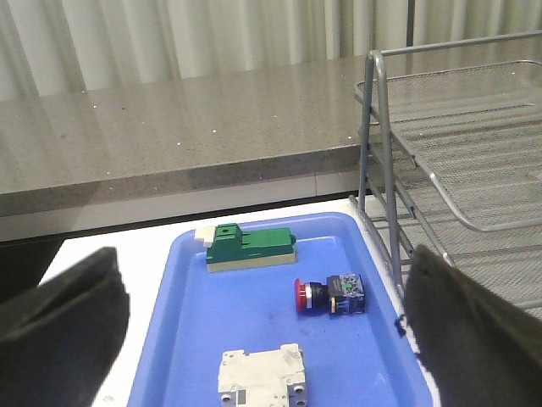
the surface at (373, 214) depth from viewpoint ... 63 centimeters
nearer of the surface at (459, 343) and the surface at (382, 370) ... the surface at (459, 343)
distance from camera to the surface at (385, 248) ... 53 centimeters
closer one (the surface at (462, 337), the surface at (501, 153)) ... the surface at (462, 337)
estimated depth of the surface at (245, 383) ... 36 centimeters
